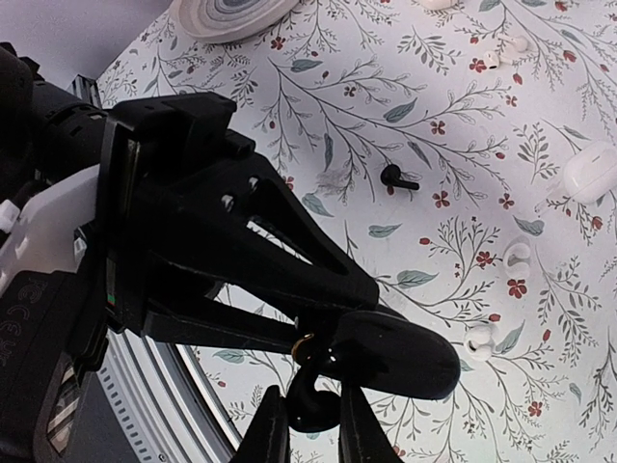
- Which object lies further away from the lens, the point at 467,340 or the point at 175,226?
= point at 467,340
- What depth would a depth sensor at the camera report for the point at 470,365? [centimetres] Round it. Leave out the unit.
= 22
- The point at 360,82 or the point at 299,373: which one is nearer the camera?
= point at 299,373
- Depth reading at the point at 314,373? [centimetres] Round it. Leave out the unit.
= 9
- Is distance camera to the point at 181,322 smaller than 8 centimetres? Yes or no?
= no
